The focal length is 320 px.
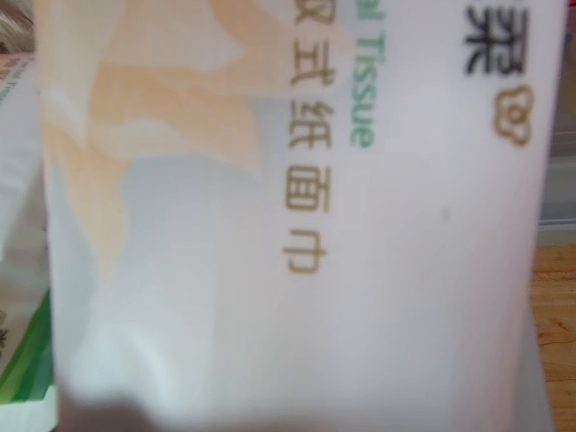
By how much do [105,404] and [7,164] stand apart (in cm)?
11.0

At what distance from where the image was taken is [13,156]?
118 mm

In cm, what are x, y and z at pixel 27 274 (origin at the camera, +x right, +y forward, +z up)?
(-9.8, 11.5, -2.0)

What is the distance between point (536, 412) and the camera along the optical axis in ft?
0.370

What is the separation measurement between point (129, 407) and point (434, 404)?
1.97 inches

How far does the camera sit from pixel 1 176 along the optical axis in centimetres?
11.4

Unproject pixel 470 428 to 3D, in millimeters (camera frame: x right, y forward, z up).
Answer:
(29, 56, -32)

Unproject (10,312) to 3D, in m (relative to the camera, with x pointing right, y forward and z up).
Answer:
(-0.099, 0.110, -0.032)

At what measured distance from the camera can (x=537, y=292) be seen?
0.459 meters

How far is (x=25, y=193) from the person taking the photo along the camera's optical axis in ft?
0.374

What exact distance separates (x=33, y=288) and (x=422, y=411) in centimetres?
13.4

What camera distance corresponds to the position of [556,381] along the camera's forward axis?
41.8cm

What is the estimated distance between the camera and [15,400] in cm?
11.3

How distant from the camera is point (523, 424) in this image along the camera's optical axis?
0.366ft

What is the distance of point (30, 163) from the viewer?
117 millimetres
